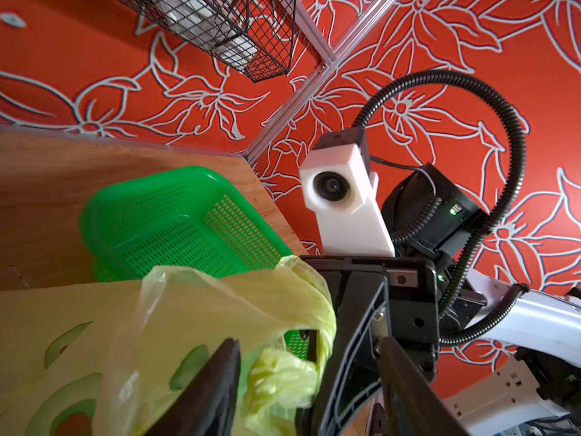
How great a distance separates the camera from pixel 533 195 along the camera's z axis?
0.521 metres

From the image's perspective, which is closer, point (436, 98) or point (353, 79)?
point (436, 98)

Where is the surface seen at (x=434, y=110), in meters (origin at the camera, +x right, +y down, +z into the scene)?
(0.379, -0.264, 0.600)

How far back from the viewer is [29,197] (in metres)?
0.337

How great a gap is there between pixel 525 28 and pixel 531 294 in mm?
605

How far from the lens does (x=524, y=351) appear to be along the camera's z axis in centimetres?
29.2

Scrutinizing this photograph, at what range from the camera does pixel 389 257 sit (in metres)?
0.153

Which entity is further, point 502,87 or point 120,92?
point 502,87

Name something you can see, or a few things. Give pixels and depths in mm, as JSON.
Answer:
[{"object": "green perforated basket", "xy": [169, 226], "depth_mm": 451}]

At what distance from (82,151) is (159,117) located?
15.7 centimetres

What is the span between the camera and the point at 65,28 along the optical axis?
13.23 inches

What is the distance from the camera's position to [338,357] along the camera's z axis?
113 millimetres

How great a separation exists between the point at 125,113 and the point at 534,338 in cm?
68.0

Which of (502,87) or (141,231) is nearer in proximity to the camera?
(141,231)

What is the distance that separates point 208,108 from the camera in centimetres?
59.3

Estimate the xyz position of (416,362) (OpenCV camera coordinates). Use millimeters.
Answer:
(77, 82, 144)

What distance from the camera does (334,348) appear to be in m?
0.116

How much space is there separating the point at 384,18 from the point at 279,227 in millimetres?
610
